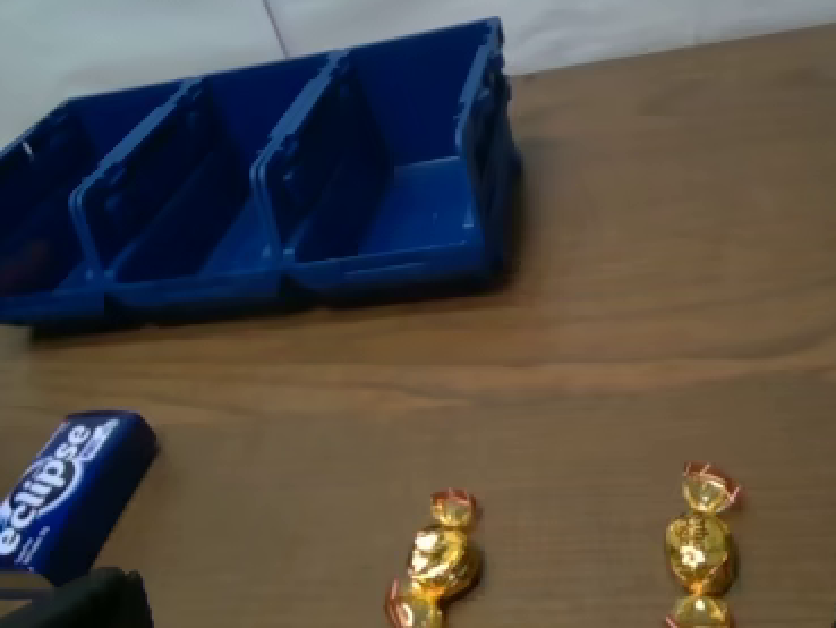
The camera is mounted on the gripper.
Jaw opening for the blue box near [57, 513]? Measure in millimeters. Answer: 42 millimetres
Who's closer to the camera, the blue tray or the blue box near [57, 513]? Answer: The blue box
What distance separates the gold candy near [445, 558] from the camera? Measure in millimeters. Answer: 242 millimetres
